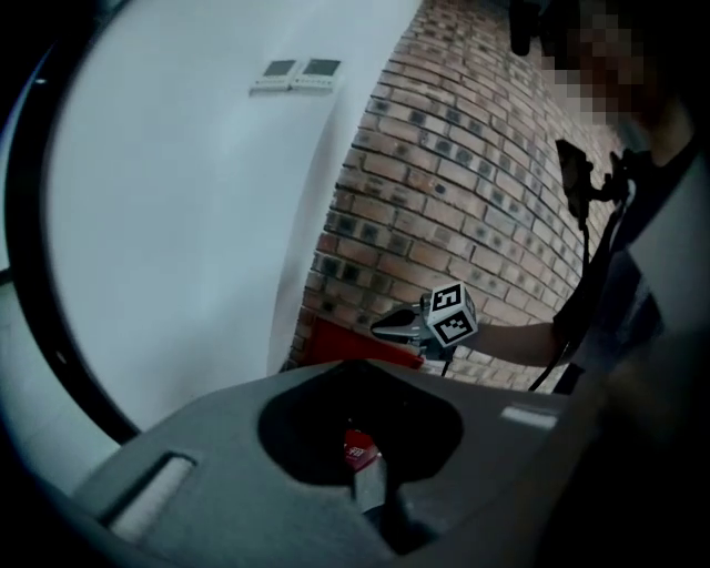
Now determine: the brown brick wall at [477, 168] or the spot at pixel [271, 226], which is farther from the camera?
The brown brick wall at [477, 168].
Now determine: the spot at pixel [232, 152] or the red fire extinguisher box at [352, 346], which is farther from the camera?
The red fire extinguisher box at [352, 346].
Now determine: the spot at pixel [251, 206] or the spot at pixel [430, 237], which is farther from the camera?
The spot at pixel [430, 237].
